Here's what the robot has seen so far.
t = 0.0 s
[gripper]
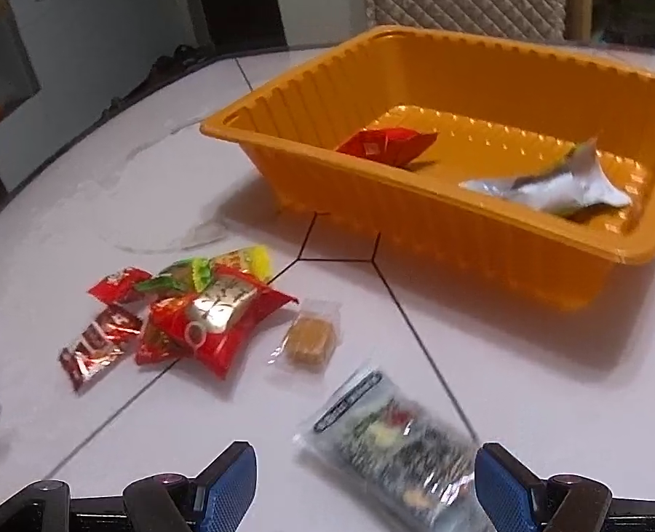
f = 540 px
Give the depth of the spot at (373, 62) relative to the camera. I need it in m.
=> 0.433
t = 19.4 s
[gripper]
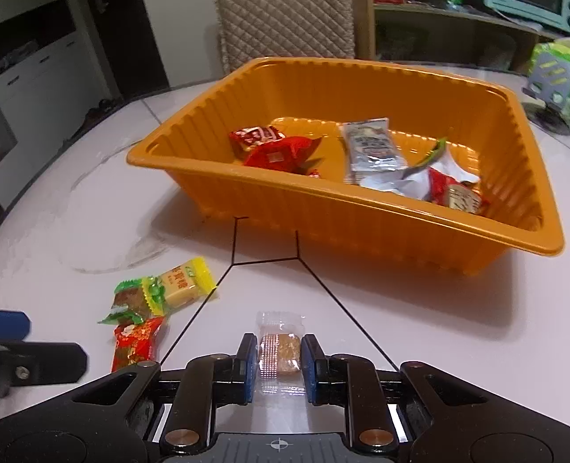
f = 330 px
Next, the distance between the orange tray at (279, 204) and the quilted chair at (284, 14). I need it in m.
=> 0.966
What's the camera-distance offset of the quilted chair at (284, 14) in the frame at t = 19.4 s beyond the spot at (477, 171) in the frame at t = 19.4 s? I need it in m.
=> 0.635
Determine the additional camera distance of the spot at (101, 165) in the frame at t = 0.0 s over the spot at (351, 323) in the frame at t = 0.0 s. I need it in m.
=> 0.214
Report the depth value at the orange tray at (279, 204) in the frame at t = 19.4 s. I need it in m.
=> 0.208
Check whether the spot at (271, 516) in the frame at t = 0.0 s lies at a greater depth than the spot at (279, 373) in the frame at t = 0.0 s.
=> no
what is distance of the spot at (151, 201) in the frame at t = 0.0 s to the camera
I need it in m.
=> 0.418
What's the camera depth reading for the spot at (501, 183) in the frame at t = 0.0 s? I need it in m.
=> 0.299
